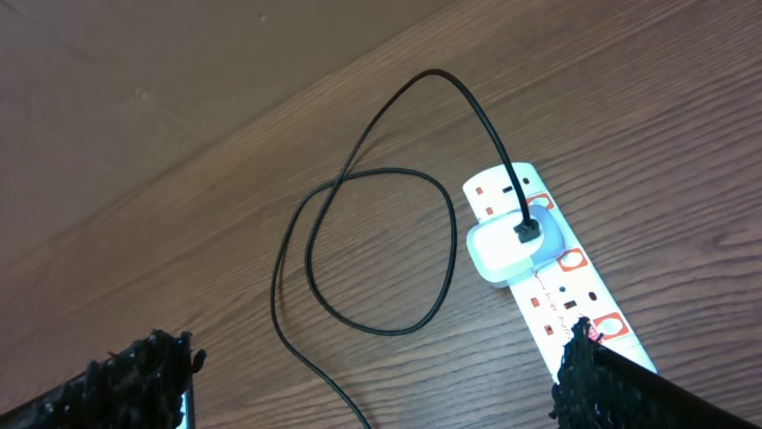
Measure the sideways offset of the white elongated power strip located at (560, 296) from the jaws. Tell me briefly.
From here, 5.5in to the right.

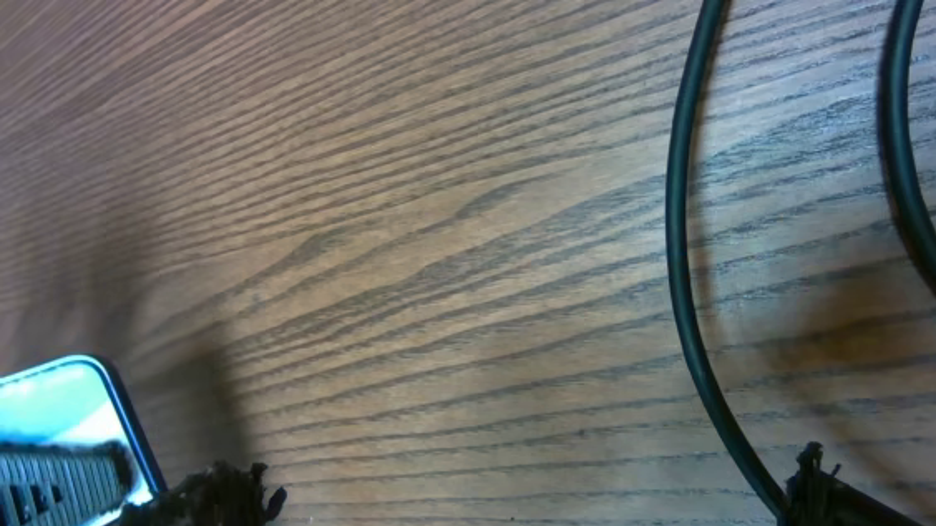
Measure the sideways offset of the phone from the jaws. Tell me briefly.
From here, 6.1in to the left.

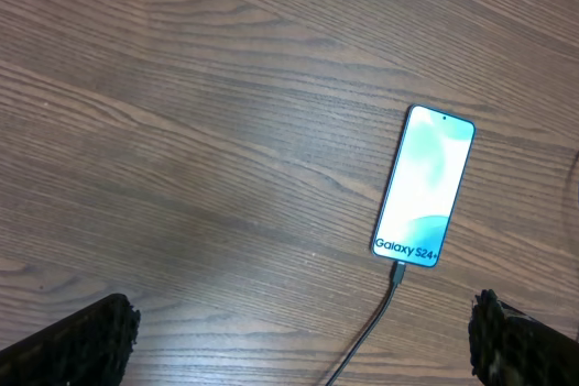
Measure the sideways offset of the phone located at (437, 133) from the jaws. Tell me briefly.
From here, 5.2in to the right.

